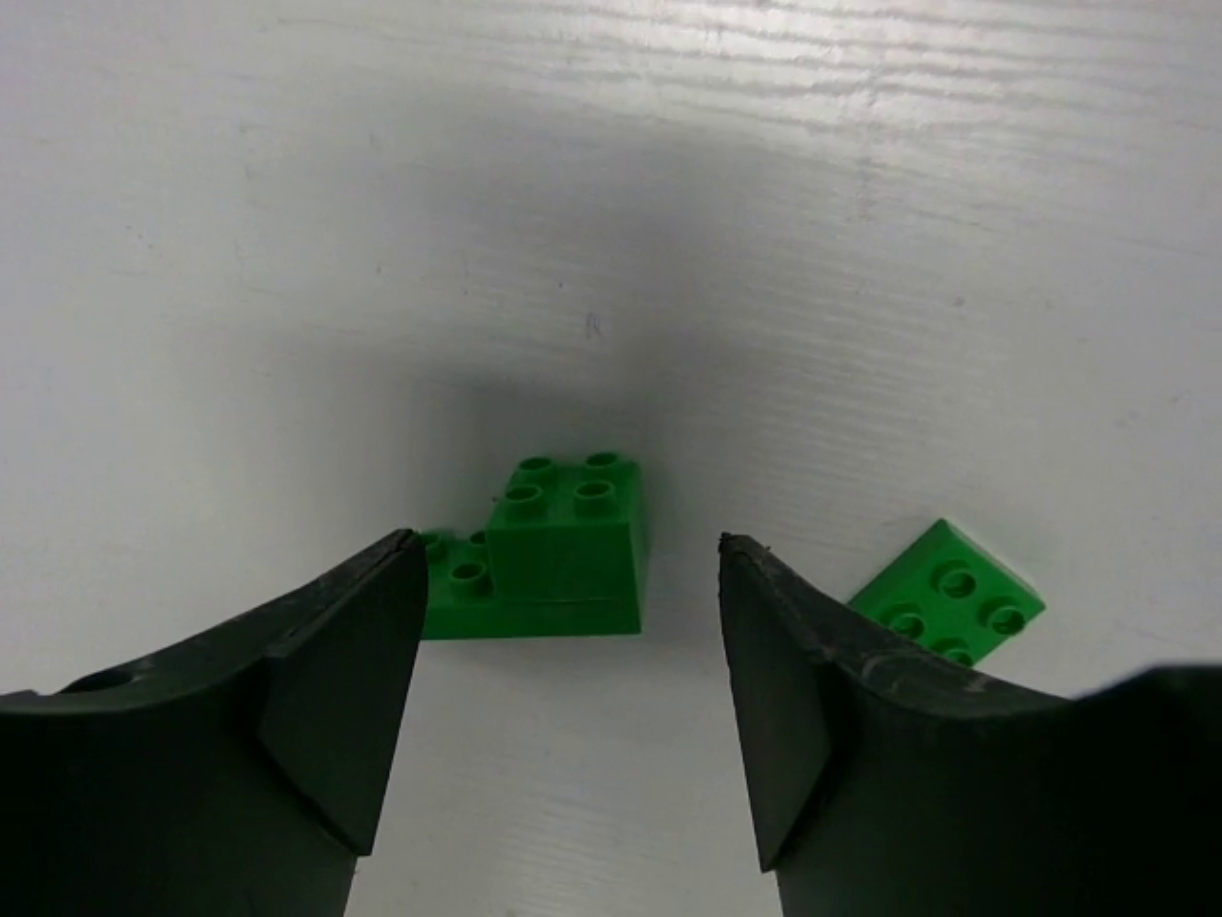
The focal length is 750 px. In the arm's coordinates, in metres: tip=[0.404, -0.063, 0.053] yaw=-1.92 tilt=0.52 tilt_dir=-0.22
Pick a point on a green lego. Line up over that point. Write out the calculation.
Green lego: at (944, 593)
Going straight down, the gripper lands at: (575, 528)
Offset right in the image: about 0.085 m
Offset up in the image: about -0.022 m
Image right, in the arm's axes = (cos(yaw), sin(yaw)) = (cos(-1.92), sin(-1.92)) = (-0.342, -0.940)
Image up, in the arm's axes = (-sin(yaw), cos(yaw)) = (0.940, -0.342)
Move = offset right * image right + offset up * image up = 0.085 * (-0.342, -0.940) + (-0.022) * (0.940, -0.342) = (-0.050, -0.072) m
Goal = tip + move = (0.404, -0.063) + (-0.050, -0.072) = (0.354, -0.135) m
Distance to move = sqrt((-0.050)^2 + (-0.072)^2) = 0.088 m
Already lined up (within 0.02 m)? 0.088 >= 0.02, so no
